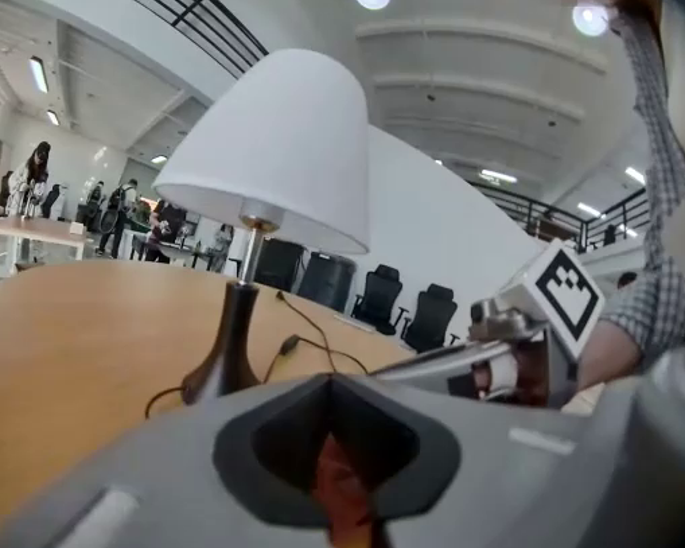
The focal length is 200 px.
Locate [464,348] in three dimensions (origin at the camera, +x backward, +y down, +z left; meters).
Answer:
(-0.166, 0.066, -0.112)

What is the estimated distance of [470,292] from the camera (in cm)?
238.4

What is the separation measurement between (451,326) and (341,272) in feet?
5.082

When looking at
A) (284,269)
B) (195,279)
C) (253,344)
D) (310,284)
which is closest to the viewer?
(253,344)

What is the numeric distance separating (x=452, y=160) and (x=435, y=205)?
360.1 cm

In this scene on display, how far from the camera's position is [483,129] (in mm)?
3589

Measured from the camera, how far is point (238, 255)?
104.75 inches

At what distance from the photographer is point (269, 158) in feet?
0.313

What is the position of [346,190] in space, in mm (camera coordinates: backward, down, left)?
(-132, -57, -3)

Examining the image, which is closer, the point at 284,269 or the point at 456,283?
the point at 284,269

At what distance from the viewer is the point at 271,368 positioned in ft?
0.885

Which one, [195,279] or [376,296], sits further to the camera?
[376,296]

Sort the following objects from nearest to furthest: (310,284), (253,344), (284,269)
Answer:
(253,344) → (284,269) → (310,284)

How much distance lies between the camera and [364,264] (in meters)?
2.788

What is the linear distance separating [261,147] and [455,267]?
281.7cm

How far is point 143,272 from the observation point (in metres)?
0.409

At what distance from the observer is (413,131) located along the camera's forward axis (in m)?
4.779

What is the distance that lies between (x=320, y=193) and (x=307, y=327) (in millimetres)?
458

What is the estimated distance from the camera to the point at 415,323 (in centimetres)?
235.8

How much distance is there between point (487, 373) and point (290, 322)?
1.520ft

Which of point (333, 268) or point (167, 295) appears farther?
point (333, 268)

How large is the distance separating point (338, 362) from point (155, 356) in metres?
0.308

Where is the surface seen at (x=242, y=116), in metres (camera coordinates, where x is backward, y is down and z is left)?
(-0.089, -0.090, 0.054)
